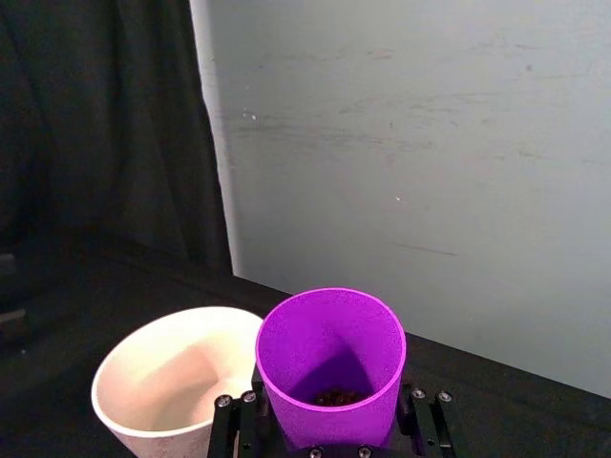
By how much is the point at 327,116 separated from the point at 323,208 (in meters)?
0.18

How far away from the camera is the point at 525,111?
520 millimetres

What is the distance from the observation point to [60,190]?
2.525 ft

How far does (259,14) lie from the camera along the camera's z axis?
0.70 meters

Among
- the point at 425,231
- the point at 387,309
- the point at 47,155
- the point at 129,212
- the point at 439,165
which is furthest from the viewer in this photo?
the point at 129,212

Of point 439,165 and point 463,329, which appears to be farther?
point 463,329

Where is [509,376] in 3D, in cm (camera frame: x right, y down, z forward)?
(18.6, 13.4, 33.9)

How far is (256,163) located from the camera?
2.746ft

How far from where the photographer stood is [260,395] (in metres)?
0.14

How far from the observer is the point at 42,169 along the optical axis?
2.437ft

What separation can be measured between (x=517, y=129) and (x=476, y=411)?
0.40 metres

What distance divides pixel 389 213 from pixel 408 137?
0.469 ft

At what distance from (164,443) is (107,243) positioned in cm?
53.8

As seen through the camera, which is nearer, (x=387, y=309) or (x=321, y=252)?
(x=387, y=309)

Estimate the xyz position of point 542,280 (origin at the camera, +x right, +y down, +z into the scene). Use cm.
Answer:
(37.6, 8.0, 59.0)

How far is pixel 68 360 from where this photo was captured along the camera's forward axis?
400mm

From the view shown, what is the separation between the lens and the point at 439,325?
0.73m

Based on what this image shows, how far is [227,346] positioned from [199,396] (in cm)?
4.8

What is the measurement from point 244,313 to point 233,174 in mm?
607

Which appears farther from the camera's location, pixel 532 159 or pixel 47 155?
pixel 47 155

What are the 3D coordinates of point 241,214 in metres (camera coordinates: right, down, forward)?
(-0.157, -0.038, 0.927)

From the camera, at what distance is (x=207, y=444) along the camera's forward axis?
0.23 metres

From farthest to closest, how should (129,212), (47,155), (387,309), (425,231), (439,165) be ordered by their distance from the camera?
1. (129,212)
2. (47,155)
3. (425,231)
4. (439,165)
5. (387,309)
